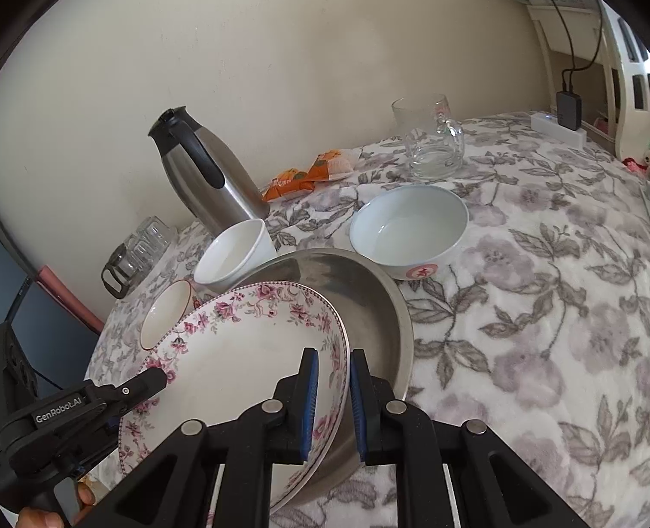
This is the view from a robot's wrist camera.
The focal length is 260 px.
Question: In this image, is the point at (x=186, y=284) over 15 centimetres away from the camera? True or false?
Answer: True.

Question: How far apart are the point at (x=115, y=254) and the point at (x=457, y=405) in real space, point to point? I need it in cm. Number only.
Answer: 80.8

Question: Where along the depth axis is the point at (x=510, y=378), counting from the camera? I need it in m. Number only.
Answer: 0.146

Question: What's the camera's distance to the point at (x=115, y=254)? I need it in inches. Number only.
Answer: 22.3

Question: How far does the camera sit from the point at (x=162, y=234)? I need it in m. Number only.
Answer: 0.630

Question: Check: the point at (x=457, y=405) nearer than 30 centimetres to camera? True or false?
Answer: True.

